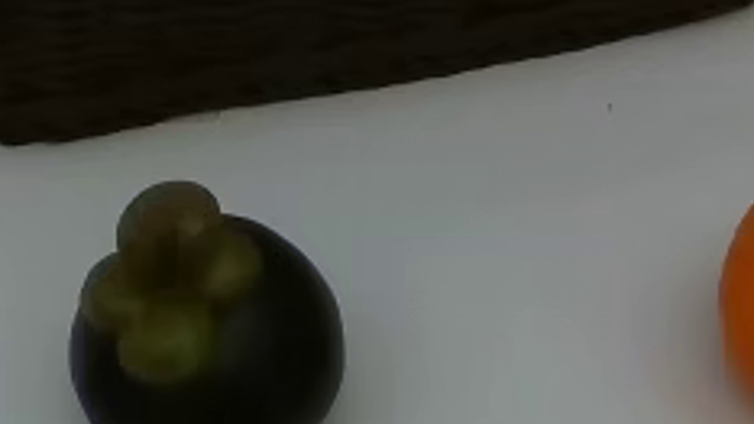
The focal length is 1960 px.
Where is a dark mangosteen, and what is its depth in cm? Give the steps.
Position in the image: (208, 325)
Edges: (89, 275), (319, 420)
Span in the image = √((319 - 89)² + (420 - 275)²) = 272 px
Physical span ≈ 5.8 cm
Distance from the camera = focal length × physical span / span in the image = 1960 × 5.8 / 272 = 41.8 cm
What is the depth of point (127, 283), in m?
0.41
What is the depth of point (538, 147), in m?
0.51
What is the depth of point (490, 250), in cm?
48.7
